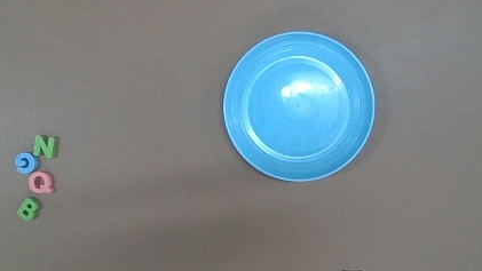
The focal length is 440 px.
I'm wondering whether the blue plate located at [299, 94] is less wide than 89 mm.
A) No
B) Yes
A

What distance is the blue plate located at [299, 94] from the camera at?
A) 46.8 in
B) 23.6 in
B

